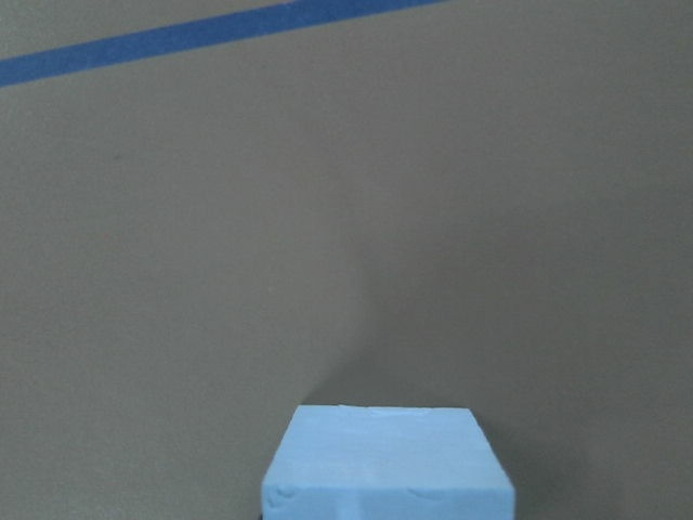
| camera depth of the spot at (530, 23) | 17.7 centimetres |
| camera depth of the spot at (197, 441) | 18.9 centimetres |
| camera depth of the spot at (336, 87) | 18.2 centimetres |
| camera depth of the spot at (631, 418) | 18.0 centimetres |
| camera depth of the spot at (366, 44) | 18.1 centimetres |
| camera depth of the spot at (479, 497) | 12.0 centimetres |
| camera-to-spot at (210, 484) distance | 18.9 centimetres |
